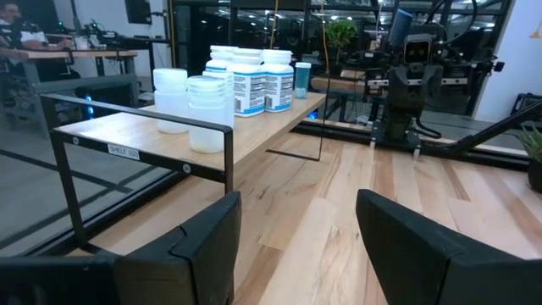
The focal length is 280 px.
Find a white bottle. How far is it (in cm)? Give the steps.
Location: (277, 69)
Opposite edges: (277, 50), (277, 111)
Span in pixels = 111 - 50 = 61 px
Physical span ≈ 8.3 cm
Distance from the camera = focal length × physical span / span in pixels = 280 × 8.3 / 61 = 38.1 cm
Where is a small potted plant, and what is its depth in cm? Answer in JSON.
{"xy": [341, 30], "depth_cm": 236.8}
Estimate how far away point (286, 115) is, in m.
0.38
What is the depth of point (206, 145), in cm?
24.1
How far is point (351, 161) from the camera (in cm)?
62.3
